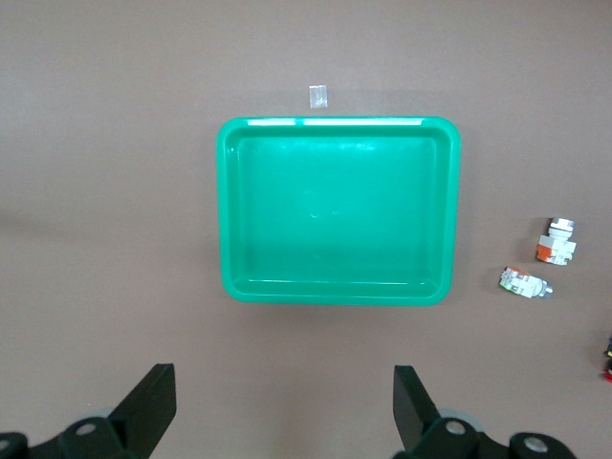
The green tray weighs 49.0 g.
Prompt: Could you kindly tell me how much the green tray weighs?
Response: 49.0 g

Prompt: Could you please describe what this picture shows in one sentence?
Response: A green rectangular tray sits on a plain greyish-beige surface, with a few small white and coloured parts to its right and two black gripper fingers at the bottom edge.

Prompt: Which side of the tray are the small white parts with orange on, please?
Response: The right side

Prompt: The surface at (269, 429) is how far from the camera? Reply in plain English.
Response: I'd say 634 millimetres.

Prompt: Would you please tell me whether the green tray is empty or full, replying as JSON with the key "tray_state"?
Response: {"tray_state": "empty"}

